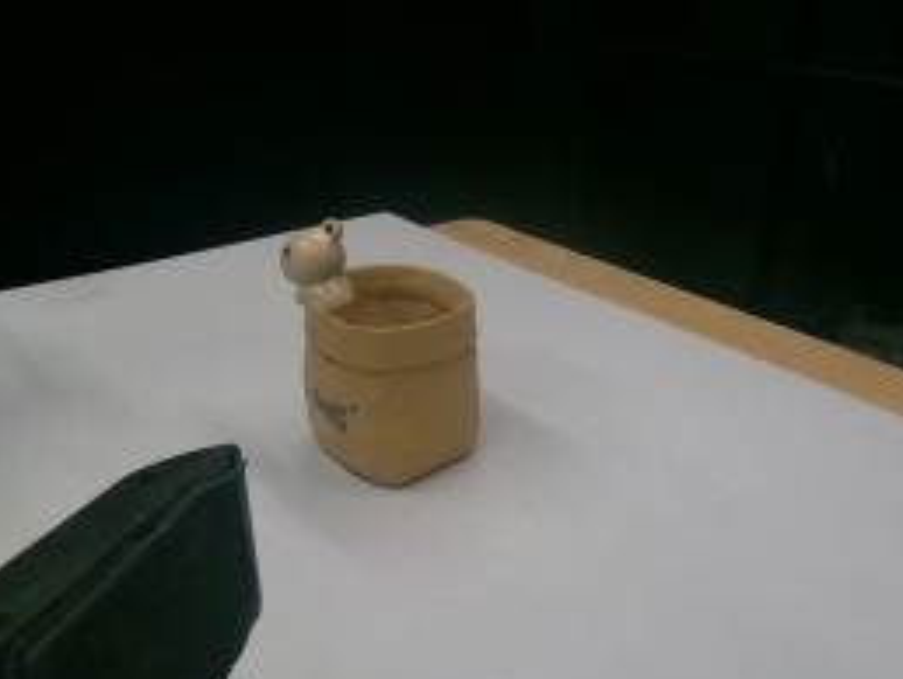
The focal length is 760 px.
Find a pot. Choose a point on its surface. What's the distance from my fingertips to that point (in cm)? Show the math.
Where the fingertips would meet: at (615, 460), depth ≈ 11.2 cm
Pot: at (393, 372), depth ≈ 31.2 cm
Ahead = object depth - fingertip depth = 31.2 - 11.2 = 20.0 cm
Right of the fingertips ≈ -7.5 cm
Down from the fingertips ≈ -2.4 cm
Straight-line distance = sqrt(ahead^2 + right^2 + down^2) = sqrt(20.0^2 + (-7.5)^2 + (-2.4)^2) = 21.5 cm
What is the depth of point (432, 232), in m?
0.66
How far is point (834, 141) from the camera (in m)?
1.55
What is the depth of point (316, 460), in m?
0.36
